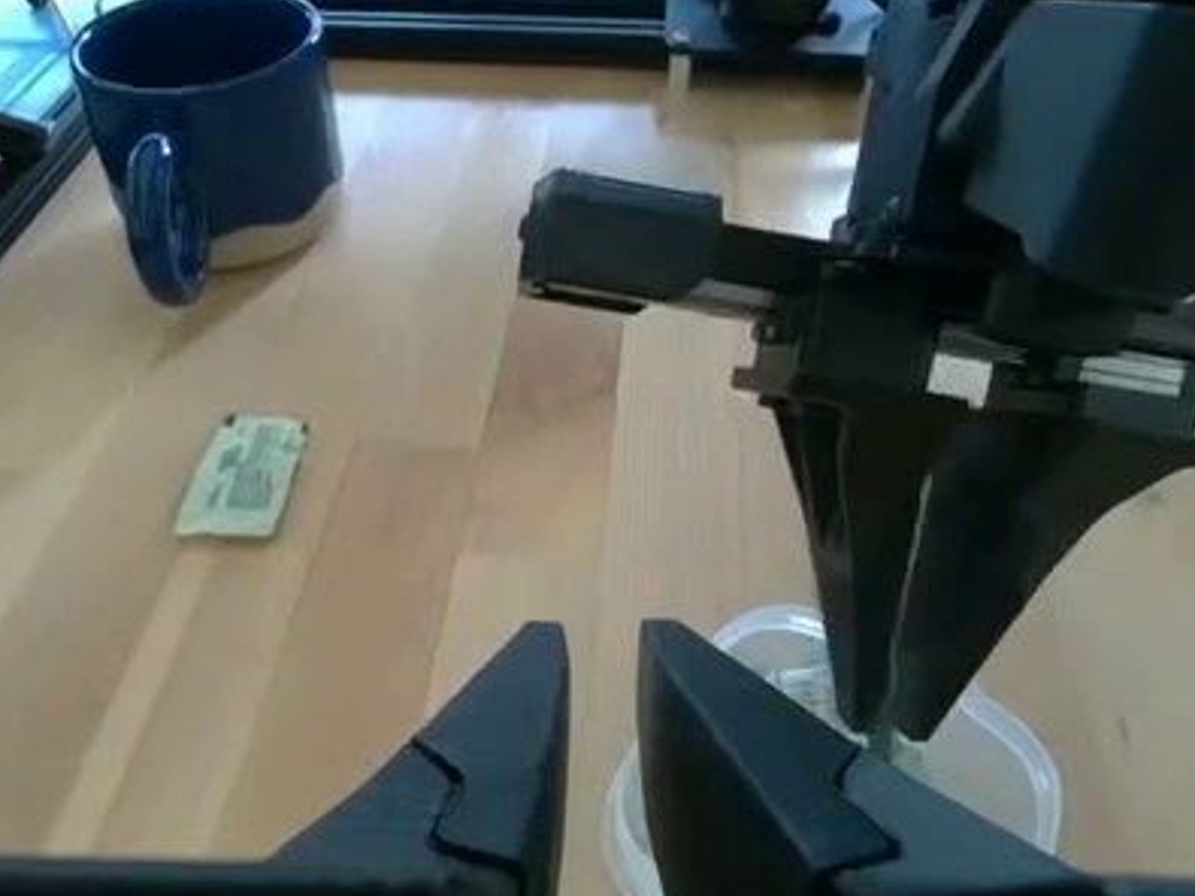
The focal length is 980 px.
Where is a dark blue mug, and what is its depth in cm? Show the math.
Location: (207, 107)
Edge pixels: (103, 164), (329, 87)
Size in pixels = √((329 - 103)² + (164 - 87)²) = 239 px
Real size ≈ 10.1 cm
Distance from the camera = focal length × real size / size in pixels = 980 × 10.1 / 239 = 41.4 cm
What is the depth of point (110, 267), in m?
0.449
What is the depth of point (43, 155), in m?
0.492
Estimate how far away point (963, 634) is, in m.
0.194
